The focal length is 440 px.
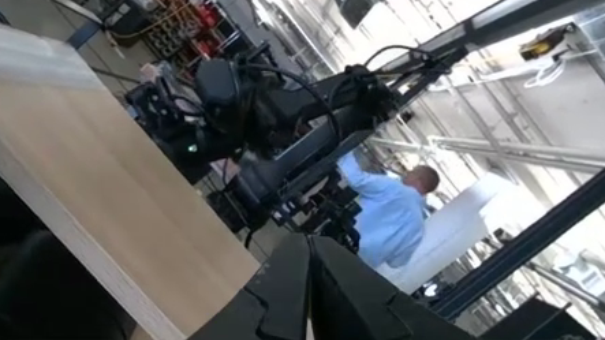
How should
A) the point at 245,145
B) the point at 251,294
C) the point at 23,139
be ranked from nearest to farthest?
the point at 251,294
the point at 23,139
the point at 245,145

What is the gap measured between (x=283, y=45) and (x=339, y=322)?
5.777m

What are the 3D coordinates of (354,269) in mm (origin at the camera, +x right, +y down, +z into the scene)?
(10, 19, 84)

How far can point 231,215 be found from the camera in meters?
0.569

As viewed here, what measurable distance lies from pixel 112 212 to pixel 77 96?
0.254 ft

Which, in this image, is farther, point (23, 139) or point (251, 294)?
point (23, 139)

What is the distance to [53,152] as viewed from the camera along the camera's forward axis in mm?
162

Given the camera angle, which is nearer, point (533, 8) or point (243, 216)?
point (243, 216)

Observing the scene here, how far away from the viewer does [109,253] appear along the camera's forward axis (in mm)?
156

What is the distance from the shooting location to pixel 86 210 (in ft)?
0.524

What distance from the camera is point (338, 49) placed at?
5636 mm

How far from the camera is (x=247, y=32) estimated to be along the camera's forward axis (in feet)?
18.531

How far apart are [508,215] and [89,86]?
18.473ft

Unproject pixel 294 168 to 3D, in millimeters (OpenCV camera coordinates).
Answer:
(-12, -1, 590)

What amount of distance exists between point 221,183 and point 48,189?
0.438 m

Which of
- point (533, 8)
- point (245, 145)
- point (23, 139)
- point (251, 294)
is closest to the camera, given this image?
point (251, 294)

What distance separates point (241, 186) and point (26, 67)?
0.389m

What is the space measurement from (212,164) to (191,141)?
0.053 m

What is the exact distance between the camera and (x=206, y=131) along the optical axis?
1.737 feet

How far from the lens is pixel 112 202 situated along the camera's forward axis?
187mm

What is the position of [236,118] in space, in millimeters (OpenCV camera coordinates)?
(-80, -62, 532)

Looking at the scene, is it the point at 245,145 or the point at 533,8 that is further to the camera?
the point at 533,8

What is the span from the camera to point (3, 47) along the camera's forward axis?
0.175 m
